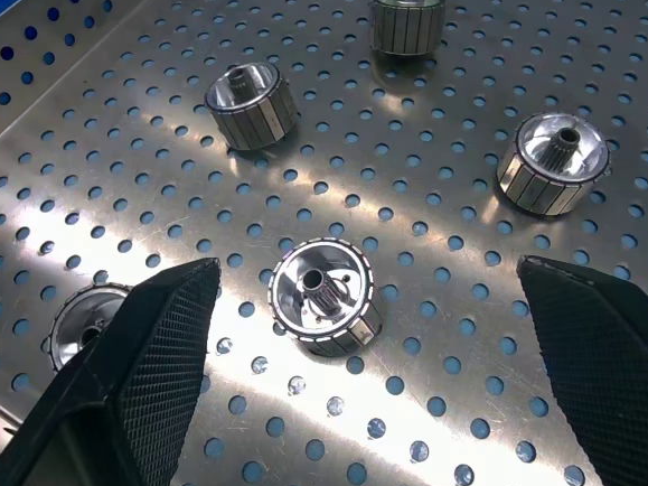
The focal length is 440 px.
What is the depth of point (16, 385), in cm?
16.9
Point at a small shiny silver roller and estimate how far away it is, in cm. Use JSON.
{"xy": [405, 17], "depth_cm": 21.0}
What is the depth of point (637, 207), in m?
0.191
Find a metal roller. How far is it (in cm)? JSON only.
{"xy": [554, 160], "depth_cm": 17.2}
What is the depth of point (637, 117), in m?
0.212
